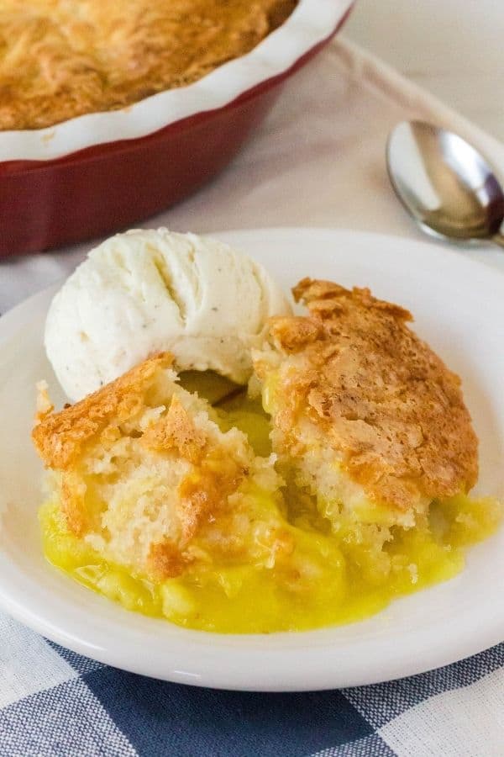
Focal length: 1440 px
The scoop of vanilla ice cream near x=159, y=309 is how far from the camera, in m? About 0.385 m.
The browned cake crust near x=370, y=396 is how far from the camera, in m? About 0.362 m.
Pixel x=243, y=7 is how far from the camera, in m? About 0.491 m.
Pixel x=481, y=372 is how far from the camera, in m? About 0.401 m.
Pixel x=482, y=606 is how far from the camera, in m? About 0.326 m.
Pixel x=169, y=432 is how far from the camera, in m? About 0.347 m.
